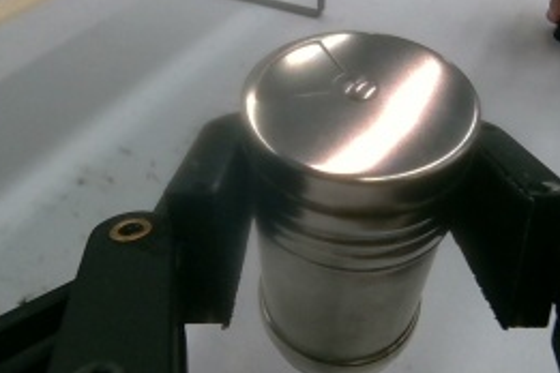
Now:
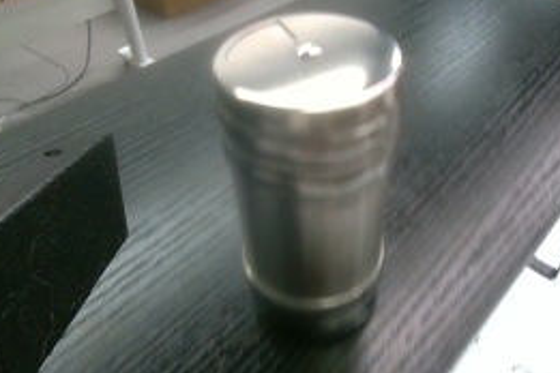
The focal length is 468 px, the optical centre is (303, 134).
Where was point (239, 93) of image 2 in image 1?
moved
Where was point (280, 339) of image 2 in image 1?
out of view
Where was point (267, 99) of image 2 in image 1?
moved
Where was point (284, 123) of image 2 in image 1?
moved
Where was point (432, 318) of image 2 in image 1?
out of view
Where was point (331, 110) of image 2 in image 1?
moved
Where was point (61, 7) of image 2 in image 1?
out of view
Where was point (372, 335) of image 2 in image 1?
out of view
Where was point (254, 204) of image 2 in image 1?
on the gripper
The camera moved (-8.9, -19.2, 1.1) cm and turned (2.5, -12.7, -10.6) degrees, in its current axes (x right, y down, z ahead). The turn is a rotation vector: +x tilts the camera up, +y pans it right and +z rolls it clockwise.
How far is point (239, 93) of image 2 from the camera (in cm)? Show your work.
Same point in image 1: it moved, so can't triangulate
Depth by eye ~ 8.8 cm
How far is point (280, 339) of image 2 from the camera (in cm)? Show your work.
Same point in image 1: out of view, so can't triangulate
Depth by eye ~ 13.2 cm
